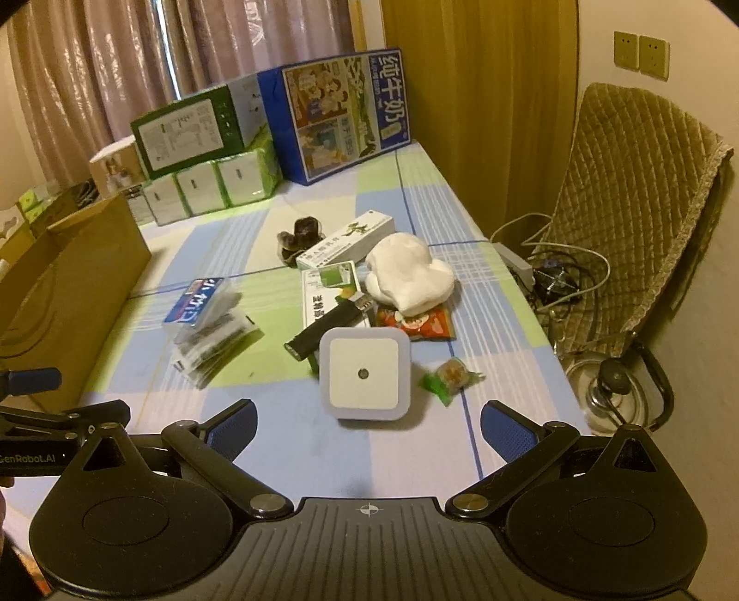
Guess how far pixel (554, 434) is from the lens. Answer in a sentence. Along the camera's viewing axis, pixel (554, 434) is 8.0 centimeters out.
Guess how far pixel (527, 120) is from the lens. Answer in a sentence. Along the camera's viewing axis, pixel (527, 120) is 70.8 centimeters out.
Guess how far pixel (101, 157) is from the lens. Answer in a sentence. Along the camera's viewing axis, pixel (101, 157) is 48.7 centimeters out.
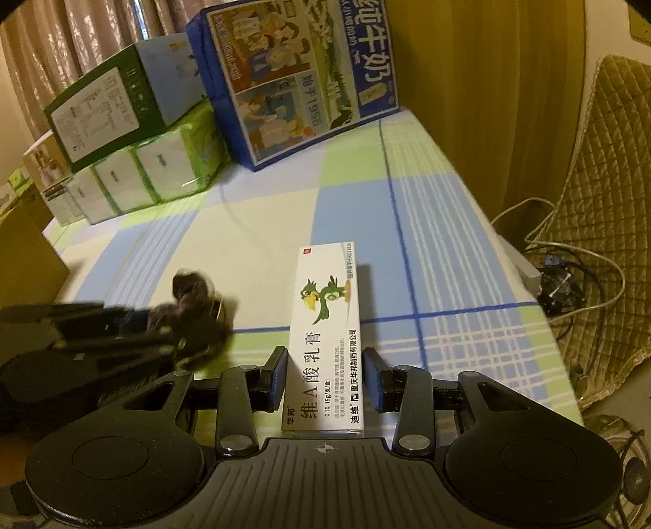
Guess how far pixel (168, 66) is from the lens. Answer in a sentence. Along the camera's viewing axis, pixel (168, 66) is 28.6 centimeters out.
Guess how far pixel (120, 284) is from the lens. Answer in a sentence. Along the camera's viewing axis, pixel (120, 284) is 27.5 centimeters out.
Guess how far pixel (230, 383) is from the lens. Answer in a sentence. Along the camera's viewing axis, pixel (230, 383) is 8.7 centimeters out.
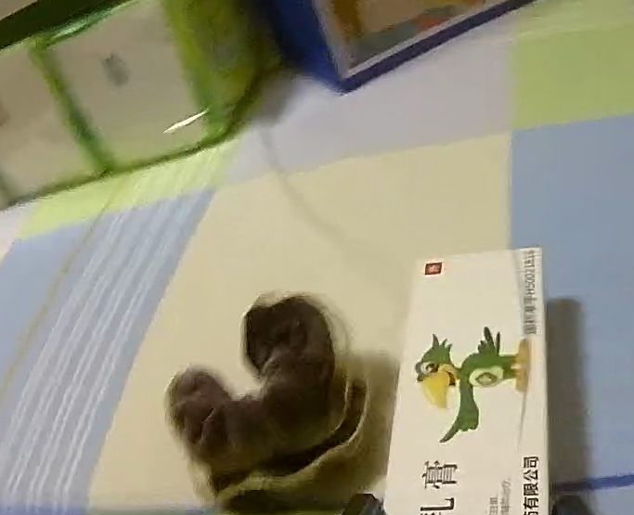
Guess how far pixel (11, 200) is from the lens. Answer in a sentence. Along the camera's viewing axis, pixel (11, 200) is 43.1 centimeters out.
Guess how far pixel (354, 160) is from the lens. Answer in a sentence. Along the camera's viewing axis, pixel (354, 160) is 31.9 centimeters out.
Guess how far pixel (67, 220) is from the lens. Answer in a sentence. Along the camera's viewing axis, pixel (67, 220) is 38.5 centimeters out.
